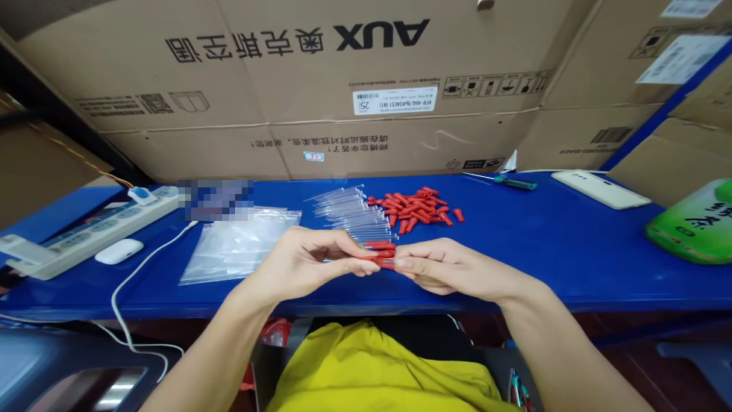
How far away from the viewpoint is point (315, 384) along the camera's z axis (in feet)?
1.037

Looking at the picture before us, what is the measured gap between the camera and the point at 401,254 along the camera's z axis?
250mm

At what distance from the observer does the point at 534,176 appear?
0.583 metres

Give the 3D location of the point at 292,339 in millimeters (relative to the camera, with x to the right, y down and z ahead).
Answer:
(-180, 430, 538)

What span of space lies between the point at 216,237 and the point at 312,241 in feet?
0.904

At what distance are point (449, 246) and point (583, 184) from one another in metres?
0.495

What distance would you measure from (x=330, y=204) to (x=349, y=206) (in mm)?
41

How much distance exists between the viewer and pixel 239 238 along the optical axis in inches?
15.50

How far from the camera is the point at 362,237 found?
0.404 meters

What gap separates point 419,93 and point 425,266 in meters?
0.392

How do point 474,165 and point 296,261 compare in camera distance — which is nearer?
point 296,261

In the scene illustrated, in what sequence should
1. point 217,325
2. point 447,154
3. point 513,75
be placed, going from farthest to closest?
point 447,154 → point 513,75 → point 217,325

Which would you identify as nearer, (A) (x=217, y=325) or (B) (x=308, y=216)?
(A) (x=217, y=325)

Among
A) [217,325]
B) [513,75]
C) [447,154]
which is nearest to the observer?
[217,325]

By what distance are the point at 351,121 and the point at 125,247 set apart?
1.646ft

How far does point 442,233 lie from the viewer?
0.448m

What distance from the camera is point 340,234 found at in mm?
225

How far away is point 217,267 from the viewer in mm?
351

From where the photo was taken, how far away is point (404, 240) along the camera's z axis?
40.6 centimetres

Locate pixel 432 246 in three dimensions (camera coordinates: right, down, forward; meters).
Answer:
(0.070, 0.056, 0.248)

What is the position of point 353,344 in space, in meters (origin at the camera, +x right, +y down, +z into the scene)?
(-0.021, 0.307, 0.374)

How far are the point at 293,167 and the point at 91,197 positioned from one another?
1.515 ft
